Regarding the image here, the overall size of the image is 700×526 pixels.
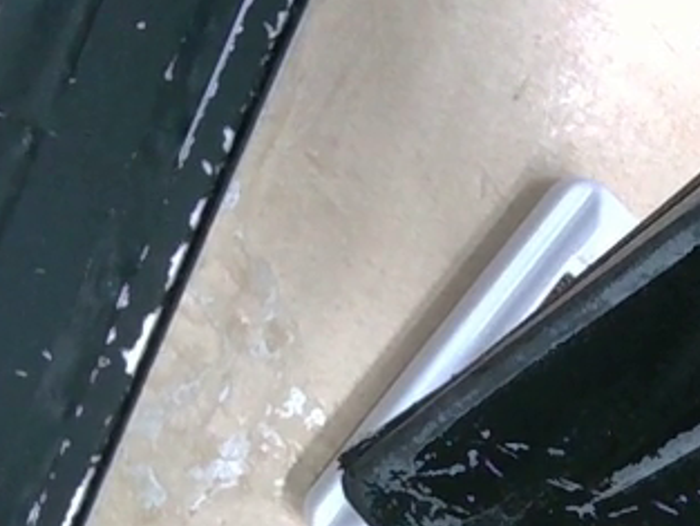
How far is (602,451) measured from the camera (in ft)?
0.412

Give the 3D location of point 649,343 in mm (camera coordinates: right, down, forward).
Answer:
(38, 10, 119)

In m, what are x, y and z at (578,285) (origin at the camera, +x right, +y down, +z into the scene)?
(0.029, 0.003, 0.123)

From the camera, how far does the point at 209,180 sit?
27.1cm

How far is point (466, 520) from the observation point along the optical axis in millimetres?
135

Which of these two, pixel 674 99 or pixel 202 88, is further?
pixel 674 99

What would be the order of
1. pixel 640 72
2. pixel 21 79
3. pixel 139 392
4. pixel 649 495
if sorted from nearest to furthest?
pixel 649 495 < pixel 21 79 < pixel 139 392 < pixel 640 72

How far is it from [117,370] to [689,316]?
0.615ft

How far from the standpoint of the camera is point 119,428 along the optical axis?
27.7 centimetres

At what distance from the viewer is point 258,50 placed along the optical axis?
27.0cm

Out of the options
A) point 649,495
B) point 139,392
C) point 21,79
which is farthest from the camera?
point 139,392

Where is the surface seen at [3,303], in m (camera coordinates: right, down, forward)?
(-0.082, 0.011, 0.263)

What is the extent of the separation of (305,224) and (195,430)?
0.211 feet

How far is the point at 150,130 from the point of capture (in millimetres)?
266

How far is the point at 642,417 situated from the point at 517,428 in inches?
0.69

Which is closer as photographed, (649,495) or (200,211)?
(649,495)

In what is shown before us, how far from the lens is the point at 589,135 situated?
0.296m

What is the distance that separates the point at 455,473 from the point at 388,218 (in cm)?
15.7

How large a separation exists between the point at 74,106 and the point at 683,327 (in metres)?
0.184

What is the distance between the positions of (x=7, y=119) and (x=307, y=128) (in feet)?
0.233

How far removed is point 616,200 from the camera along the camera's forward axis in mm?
284

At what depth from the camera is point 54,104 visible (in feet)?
0.850
